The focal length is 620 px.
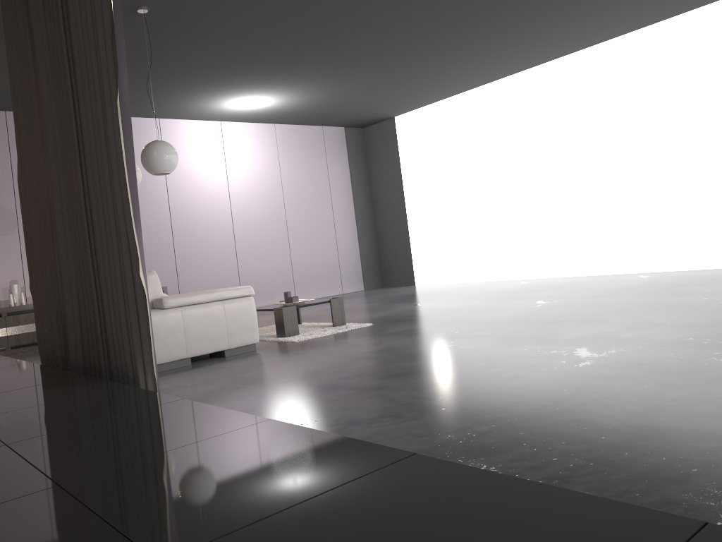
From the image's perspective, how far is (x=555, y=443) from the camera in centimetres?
202

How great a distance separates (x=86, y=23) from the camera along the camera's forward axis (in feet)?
9.28

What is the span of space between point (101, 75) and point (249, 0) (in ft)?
10.2

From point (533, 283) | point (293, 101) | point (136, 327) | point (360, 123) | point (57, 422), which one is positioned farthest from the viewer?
point (360, 123)

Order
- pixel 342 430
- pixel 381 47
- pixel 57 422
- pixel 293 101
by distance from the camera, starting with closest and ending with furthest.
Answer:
pixel 57 422 < pixel 342 430 < pixel 381 47 < pixel 293 101

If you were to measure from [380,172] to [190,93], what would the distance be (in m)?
4.30

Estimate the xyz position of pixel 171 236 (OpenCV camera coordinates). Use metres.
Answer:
(-2.76, -0.05, 9.11)

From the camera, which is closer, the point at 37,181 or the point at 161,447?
the point at 161,447

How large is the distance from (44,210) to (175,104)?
524cm

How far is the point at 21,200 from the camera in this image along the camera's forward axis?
3.98 metres

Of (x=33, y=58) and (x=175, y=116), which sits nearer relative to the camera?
(x=33, y=58)

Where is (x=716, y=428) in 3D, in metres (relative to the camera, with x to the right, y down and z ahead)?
(1.13, 0.59, 1.98)

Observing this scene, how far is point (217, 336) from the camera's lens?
4.84 meters

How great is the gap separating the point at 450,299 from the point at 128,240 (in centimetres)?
536

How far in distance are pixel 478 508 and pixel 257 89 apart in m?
7.89

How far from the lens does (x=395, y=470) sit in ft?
3.61

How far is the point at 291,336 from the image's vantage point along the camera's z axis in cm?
563

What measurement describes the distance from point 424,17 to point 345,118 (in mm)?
4356

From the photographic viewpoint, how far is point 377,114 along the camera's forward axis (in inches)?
422

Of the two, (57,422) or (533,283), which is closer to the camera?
(57,422)

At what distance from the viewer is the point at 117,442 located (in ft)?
4.99

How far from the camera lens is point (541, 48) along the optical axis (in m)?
8.00

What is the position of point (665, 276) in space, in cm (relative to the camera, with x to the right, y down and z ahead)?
(342, 41, 701)
